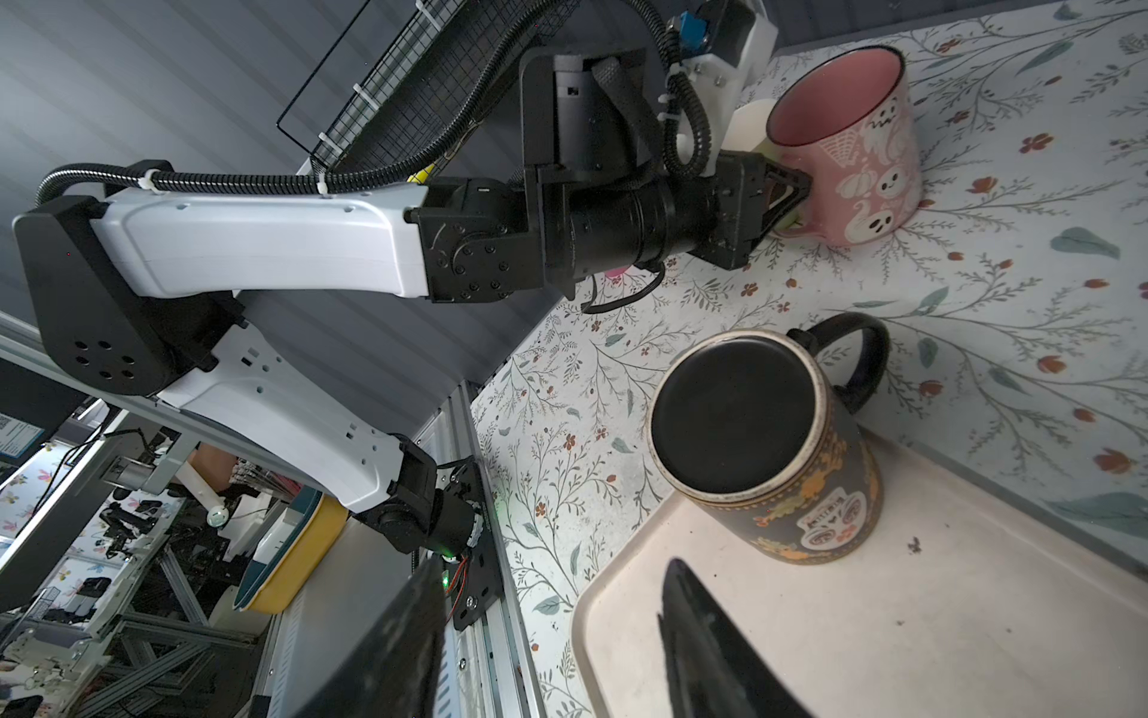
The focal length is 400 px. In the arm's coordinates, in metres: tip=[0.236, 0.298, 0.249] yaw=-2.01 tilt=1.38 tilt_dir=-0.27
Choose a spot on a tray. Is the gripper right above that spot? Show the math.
Tray: pixel (970, 617)
Where the gripper would land: below the picture
Offset right in the picture ≈ 0.082 m
Offset up in the picture ≈ 0.031 m
Picture right, in the arm's axes = (cos(yaw), sin(yaw)) = (cos(-2.01), sin(-2.01)) = (-0.425, -0.905)
Picture up, in the arm's axes = (-sin(yaw), cos(yaw)) = (0.905, -0.425)
Move = offset right * picture right + offset up * picture up = 0.082 * (-0.425, -0.905) + 0.031 * (0.905, -0.425) = (-0.007, -0.087) m
New position = tip + move = (0.236, 0.298) + (-0.007, -0.087) = (0.229, 0.211) m
Length of the move = sqrt((-0.007)^2 + (-0.087)^2) = 0.087 m
Lined up (within 0.02 m)? 0.087 >= 0.02, so no
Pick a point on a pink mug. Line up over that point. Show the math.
Pink mug: pixel (834, 151)
Where the gripper would land: below the picture
Offset right in the picture ≈ 0.165 m
Offset up in the picture ≈ 0.267 m
Picture right, in the arm's axes = (cos(yaw), sin(yaw)) = (cos(-2.01), sin(-2.01)) = (-0.425, -0.905)
Picture up, in the arm's axes = (-sin(yaw), cos(yaw)) = (0.905, -0.425)
Move = offset right * picture right + offset up * picture up = 0.165 * (-0.425, -0.905) + 0.267 * (0.905, -0.425) = (0.172, -0.263) m
New position = tip + move = (0.236, 0.298) + (0.172, -0.263) = (0.408, 0.035) m
Length of the move = sqrt(0.172^2 + (-0.263)^2) = 0.314 m
Already lined up (within 0.02 m)? 0.314 >= 0.02, so no
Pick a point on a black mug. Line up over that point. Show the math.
Black mug: pixel (755, 442)
Where the gripper would land: below the picture
Offset right in the picture ≈ 0.037 m
Offset up in the picture ≈ 0.089 m
Picture right, in the arm's axes = (cos(yaw), sin(yaw)) = (cos(-2.01), sin(-2.01)) = (-0.425, -0.905)
Picture up, in the arm's axes = (-sin(yaw), cos(yaw)) = (0.905, -0.425)
Move = offset right * picture right + offset up * picture up = 0.037 * (-0.425, -0.905) + 0.089 * (0.905, -0.425) = (0.065, -0.071) m
New position = tip + move = (0.236, 0.298) + (0.065, -0.071) = (0.301, 0.227) m
Length of the move = sqrt(0.065^2 + (-0.071)^2) = 0.096 m
Already lined up (within 0.02 m)? 0.096 >= 0.02, so no
